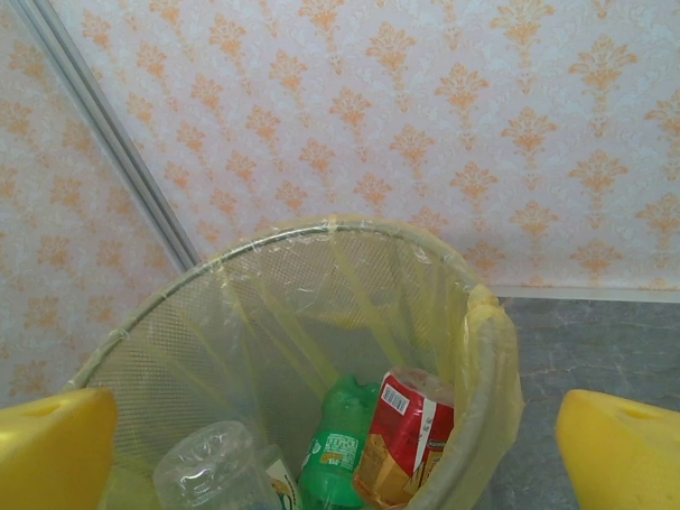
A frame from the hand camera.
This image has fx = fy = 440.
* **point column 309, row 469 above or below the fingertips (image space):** Below
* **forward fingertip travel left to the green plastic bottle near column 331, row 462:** 17.3cm
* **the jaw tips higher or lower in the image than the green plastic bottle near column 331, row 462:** Higher
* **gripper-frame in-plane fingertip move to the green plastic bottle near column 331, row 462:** 0.6cm left and 23.9cm down
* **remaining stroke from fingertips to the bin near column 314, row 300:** 25.1cm
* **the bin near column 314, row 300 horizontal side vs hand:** Left
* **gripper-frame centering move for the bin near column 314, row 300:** 2.0cm left and 13.5cm down
